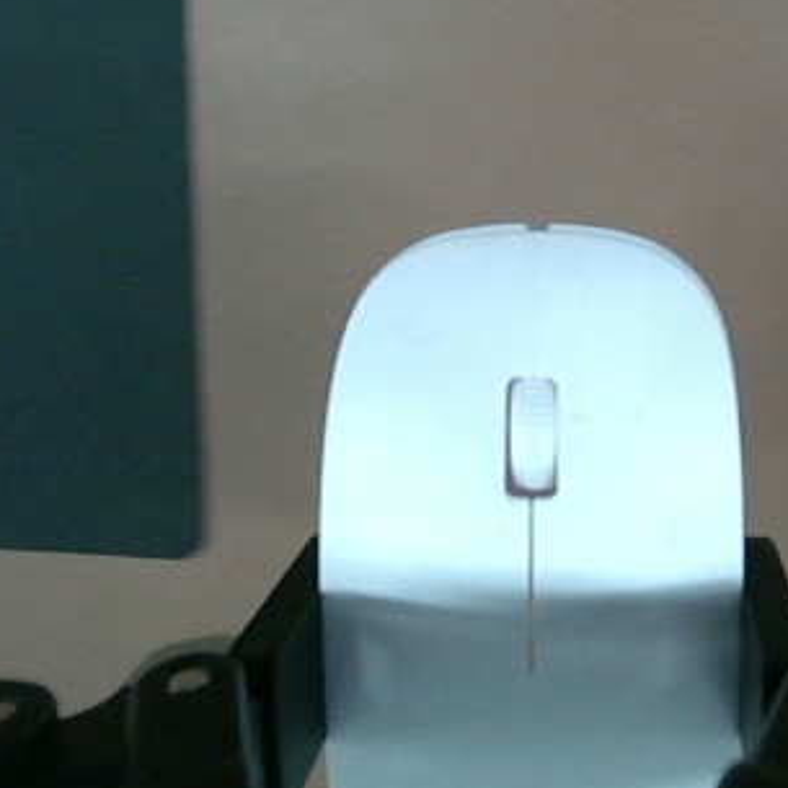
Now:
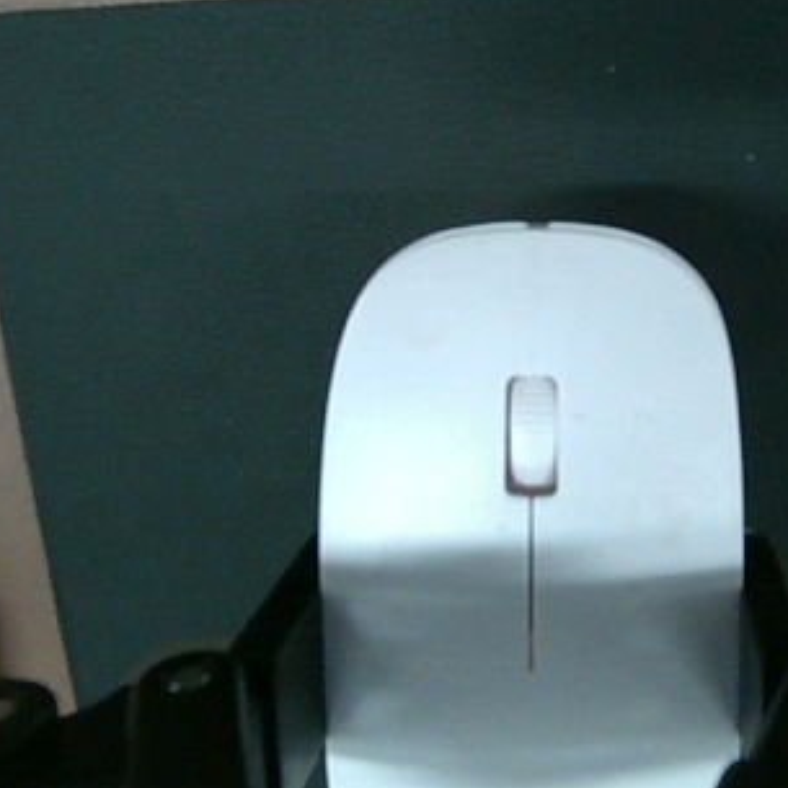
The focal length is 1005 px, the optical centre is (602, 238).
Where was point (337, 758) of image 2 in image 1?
moved
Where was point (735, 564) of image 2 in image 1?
moved
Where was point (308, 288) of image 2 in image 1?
out of view
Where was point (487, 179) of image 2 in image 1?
out of view
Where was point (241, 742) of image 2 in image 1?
on the gripper
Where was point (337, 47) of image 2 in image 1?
out of view
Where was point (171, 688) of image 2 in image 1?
on the gripper
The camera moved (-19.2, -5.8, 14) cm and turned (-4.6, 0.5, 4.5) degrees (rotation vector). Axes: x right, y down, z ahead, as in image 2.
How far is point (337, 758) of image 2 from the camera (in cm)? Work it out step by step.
In image 1: it moved, so can't triangulate
Depth by eye ≈ 13.1 cm
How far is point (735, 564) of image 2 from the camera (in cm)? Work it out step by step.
In image 1: it moved, so can't triangulate
Depth by eye ≈ 13.2 cm
